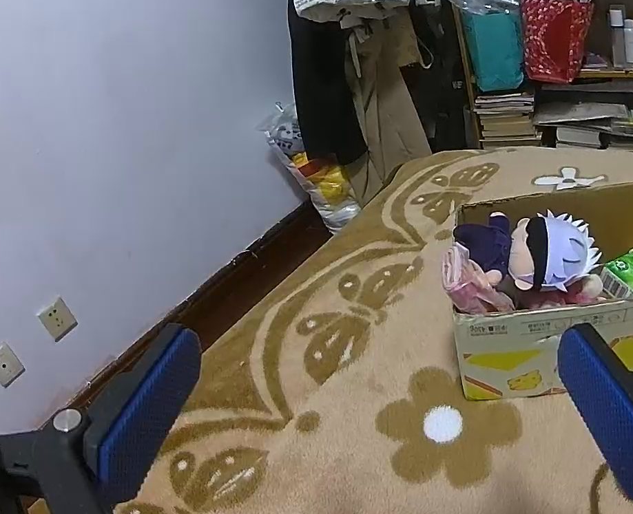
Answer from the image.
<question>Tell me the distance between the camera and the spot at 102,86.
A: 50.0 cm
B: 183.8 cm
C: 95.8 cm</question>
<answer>C</answer>
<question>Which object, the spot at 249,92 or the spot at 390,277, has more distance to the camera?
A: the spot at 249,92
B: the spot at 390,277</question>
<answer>A</answer>
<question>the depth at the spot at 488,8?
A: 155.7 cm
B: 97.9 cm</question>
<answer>B</answer>
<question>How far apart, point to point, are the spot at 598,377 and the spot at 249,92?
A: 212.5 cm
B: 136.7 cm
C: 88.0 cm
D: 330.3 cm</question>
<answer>B</answer>
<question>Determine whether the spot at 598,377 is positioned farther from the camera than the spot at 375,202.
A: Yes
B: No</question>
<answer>B</answer>
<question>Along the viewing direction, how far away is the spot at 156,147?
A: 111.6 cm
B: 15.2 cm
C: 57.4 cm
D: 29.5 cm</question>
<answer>A</answer>
